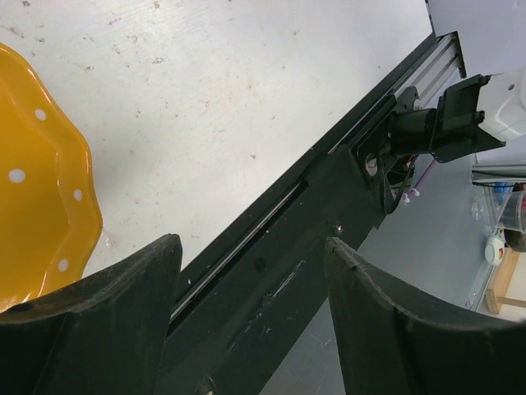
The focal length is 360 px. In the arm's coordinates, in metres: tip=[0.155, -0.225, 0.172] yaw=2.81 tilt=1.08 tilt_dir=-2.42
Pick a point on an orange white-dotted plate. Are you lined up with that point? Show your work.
Orange white-dotted plate: pixel (11, 217)
Going straight down, the gripper lands at: (114, 221)
Gap right in the image ≈ -0.071 m
Gap up in the image ≈ 0.007 m
Image right, in the arm's axes = (cos(yaw), sin(yaw)) = (cos(2.81), sin(2.81)) = (-0.946, 0.326)
Image up, in the arm's axes = (-sin(yaw), cos(yaw)) = (-0.326, -0.946)
Move = gap right × image right + gap up × image up = -0.071 × (-0.946, 0.326) + 0.007 × (-0.326, -0.946) = (0.065, -0.030) m
Target = tip + move = (0.155, -0.225) + (0.065, -0.030) = (0.220, -0.255) m
Distance to move = √(0.065² + (-0.030)²) = 0.072 m
Lined up (within 0.02 m)? 0.072 ≥ 0.02, so no
